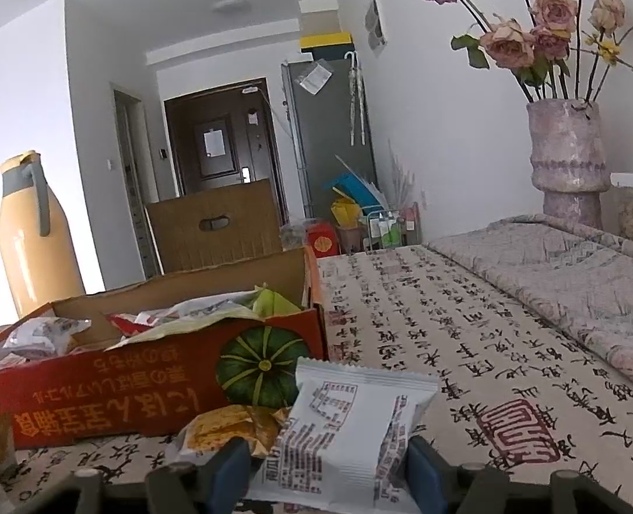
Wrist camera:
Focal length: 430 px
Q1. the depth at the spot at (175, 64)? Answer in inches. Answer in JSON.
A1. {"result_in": 176.7}

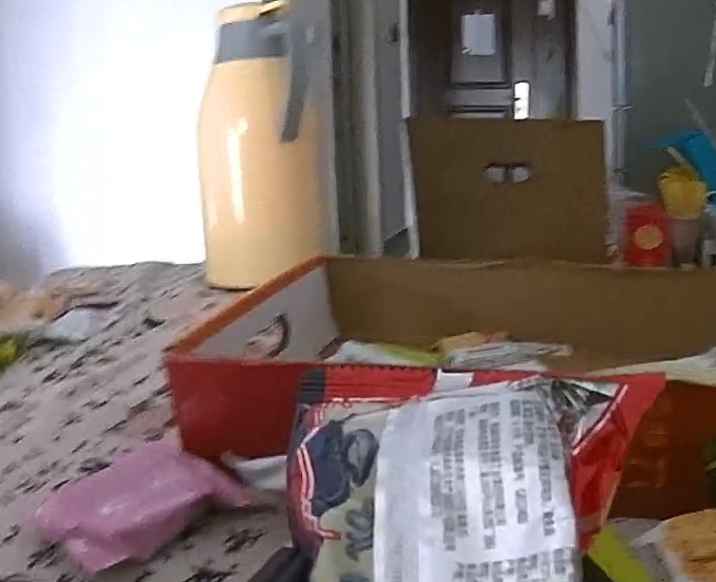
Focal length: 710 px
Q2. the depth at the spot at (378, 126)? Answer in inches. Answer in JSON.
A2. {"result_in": 167.6}

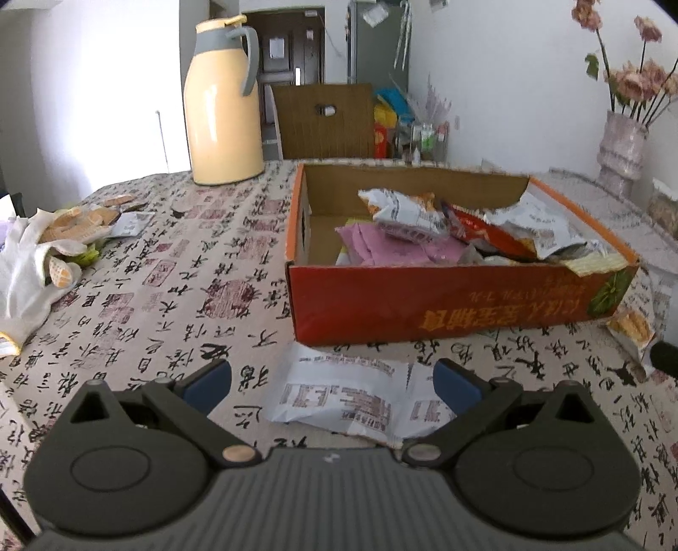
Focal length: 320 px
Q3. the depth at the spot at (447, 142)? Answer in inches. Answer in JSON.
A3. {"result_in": 73.7}

